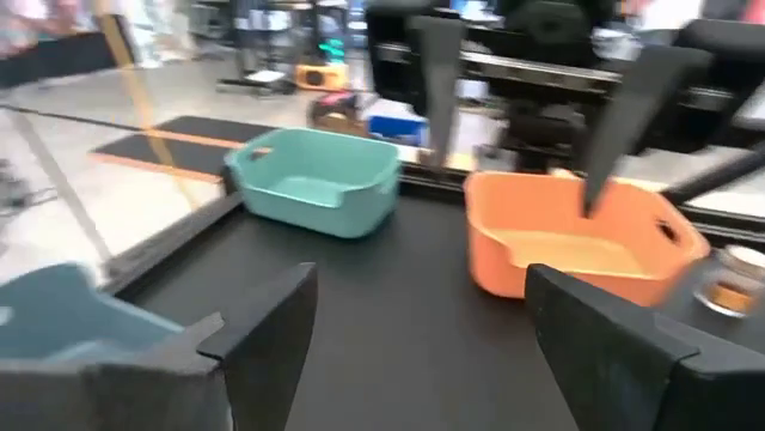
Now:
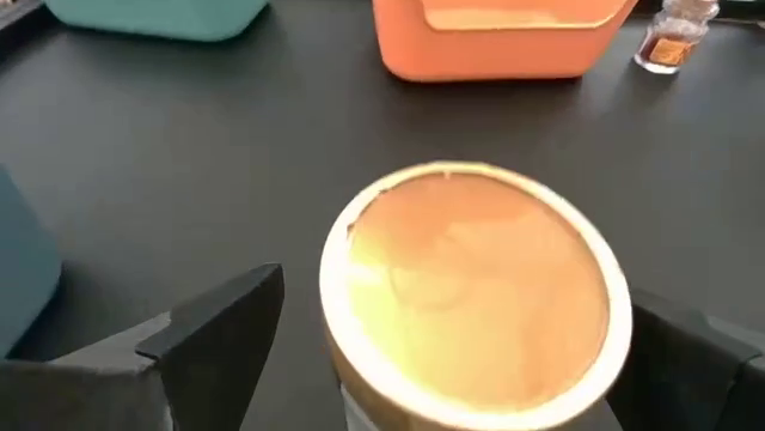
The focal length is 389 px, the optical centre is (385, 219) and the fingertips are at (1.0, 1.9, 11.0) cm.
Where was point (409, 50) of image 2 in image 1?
[494, 275]
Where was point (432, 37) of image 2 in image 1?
[513, 270]
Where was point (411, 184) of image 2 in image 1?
out of view
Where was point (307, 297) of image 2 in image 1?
out of view
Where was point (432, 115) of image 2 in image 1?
[508, 328]
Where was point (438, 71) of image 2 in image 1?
[516, 292]
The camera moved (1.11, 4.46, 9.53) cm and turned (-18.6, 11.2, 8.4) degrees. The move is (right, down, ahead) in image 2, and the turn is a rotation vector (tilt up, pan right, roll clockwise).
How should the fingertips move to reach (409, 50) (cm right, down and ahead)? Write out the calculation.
Match in image 1: (494, 275)
Lens distortion: small
With the camera's turn undone = (494, 275) rotated by (18.6, -11.2, -8.4) degrees = (413, 137)
Shift in y = 137 - 50 = 87 px
Pixels from centre = 137 - 219 = -82 px
Depth = (focal length * move down - pixels from centre * move ahead) / shift = (389 * 4.46 - (-82) * 9.53) / 87 = (1734.94 - (-781.46)) / 87 = 2516.4 / 87 = 28.9 cm
Right of the camera = (x - centre x) * depth / focal length = (409 - 385) * 28.9 / 389 = 1.8 cm
Down from the camera = (y - centre y) * depth / focal length = (50 - 219) * 28.9 / 389 = -12.6 cm
From the fingertips = (right, down, depth) - fingertips = (1.8, -12.6, 28.9) - (1.0, 1.9, 11.0) = (0.8, -14.5, 17.9) cm
Between the fingers? no
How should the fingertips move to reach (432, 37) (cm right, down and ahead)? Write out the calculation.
Match in image 1: (513, 270)
Lens distortion: small
With the camera's turn undone = (513, 270) rotated by (18.6, -11.2, -8.4) degrees = (431, 130)
Shift in y = 130 - 37 = 93 px
Pixels from centre = 130 - 219 = -89 px
Depth = (focal length * move down - pixels from centre * move ahead) / shift = (389 * 4.46 - (-89) * 9.53) / 93 = (1734.94 - (-848.17)) / 93 = 2583.11 / 93 = 27.8 cm
Right of the camera = (x - centre x) * depth / focal length = (432 - 385) * 27.8 / 389 = 3.4 cm
Down from the camera = (y - centre y) * depth / focal length = (37 - 219) * 27.8 / 389 = -13.0 cm
From the fingertips = (right, down, depth) - fingertips = (3.4, -13.0, 27.8) - (1.0, 1.9, 11.0) = (2.4, -14.9, 16.8) cm
Between the fingers? no
